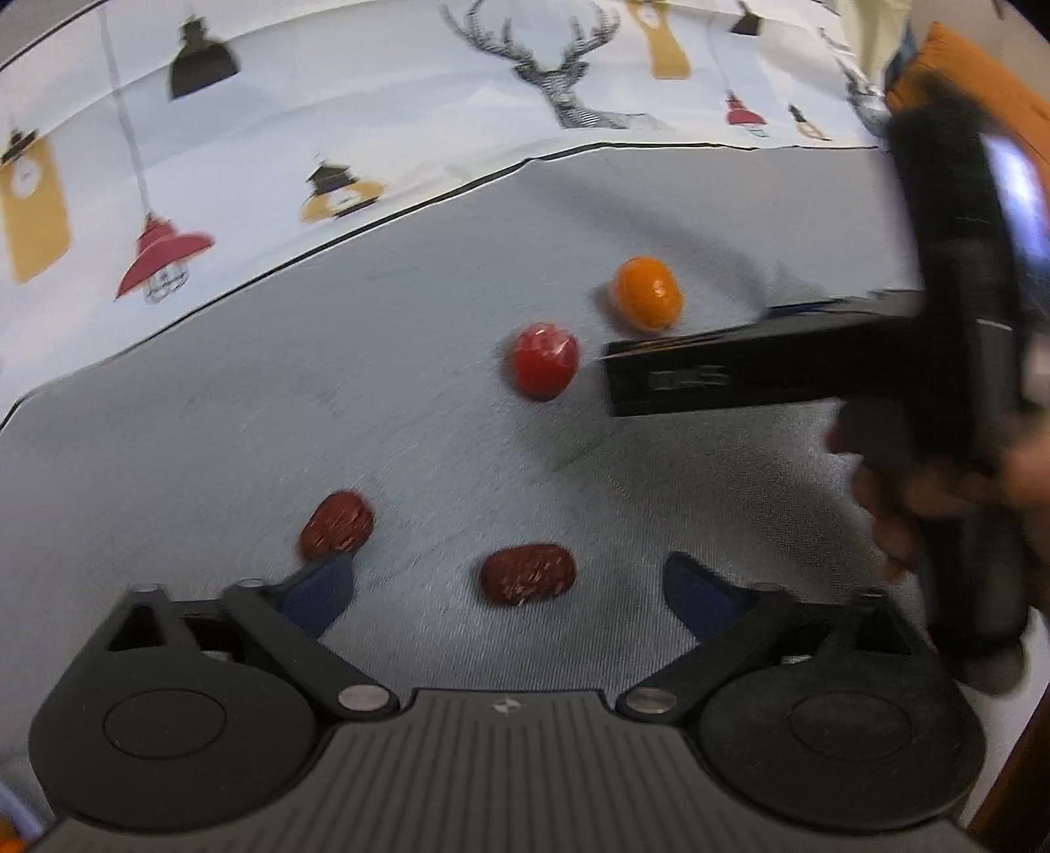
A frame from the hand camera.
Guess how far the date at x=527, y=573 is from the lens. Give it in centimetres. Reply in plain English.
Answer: In camera coordinates, the date at x=527, y=573 has a depth of 16.0 cm.
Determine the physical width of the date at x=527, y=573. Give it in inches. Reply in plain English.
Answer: The width across the date at x=527, y=573 works out to 0.8 in.
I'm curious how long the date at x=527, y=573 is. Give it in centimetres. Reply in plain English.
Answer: The longest visible dimension of the date at x=527, y=573 is 3.4 cm.
